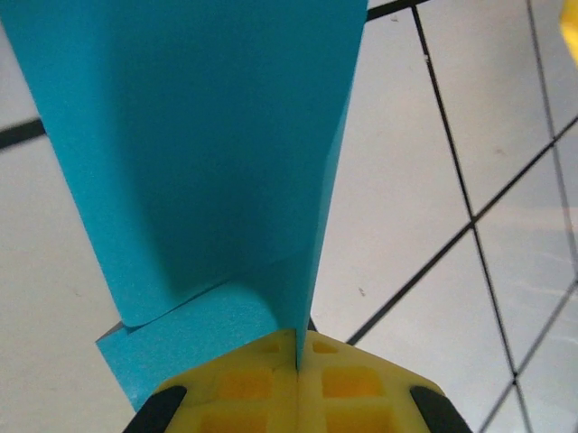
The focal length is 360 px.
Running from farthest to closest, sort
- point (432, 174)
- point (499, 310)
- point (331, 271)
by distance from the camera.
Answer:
point (499, 310)
point (432, 174)
point (331, 271)

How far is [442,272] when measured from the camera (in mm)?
157

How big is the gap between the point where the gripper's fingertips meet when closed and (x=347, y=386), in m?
0.02

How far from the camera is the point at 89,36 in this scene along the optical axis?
0.08m

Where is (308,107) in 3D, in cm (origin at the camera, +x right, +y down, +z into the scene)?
(0.7, -3.5, 11.4)

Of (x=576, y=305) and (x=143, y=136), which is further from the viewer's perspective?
(x=576, y=305)

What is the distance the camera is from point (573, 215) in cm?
23.6

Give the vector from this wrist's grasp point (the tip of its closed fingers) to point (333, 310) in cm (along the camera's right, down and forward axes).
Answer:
(1.4, -0.3, 2.9)

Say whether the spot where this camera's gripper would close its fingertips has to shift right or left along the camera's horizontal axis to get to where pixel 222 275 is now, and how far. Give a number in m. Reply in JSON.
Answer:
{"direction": "left", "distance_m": 0.020}

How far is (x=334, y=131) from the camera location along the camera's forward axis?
0.394ft

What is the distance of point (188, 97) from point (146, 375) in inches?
2.86

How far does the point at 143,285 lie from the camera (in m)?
0.09

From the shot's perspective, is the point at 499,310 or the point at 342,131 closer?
the point at 342,131

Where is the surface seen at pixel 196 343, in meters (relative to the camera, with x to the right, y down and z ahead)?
(-0.025, 0.035, 0.099)

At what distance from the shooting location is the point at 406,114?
0.14 meters

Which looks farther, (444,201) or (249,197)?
(444,201)

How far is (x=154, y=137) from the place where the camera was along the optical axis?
3.54 inches

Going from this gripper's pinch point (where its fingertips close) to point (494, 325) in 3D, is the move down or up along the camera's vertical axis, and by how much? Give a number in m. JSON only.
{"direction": "down", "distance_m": 0.021}

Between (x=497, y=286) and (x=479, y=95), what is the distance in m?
0.10

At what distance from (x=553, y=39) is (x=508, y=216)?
11.4cm

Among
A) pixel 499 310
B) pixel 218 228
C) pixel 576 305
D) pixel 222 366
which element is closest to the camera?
pixel 222 366

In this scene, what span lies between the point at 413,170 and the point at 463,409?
12.0 centimetres

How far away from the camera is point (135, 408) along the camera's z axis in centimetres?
8.8

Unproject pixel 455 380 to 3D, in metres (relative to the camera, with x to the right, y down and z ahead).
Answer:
(0.079, 0.076, 0.166)

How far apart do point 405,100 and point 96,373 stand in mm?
135

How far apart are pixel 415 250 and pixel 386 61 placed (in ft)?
0.24

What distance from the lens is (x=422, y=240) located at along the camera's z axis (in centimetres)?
14.8
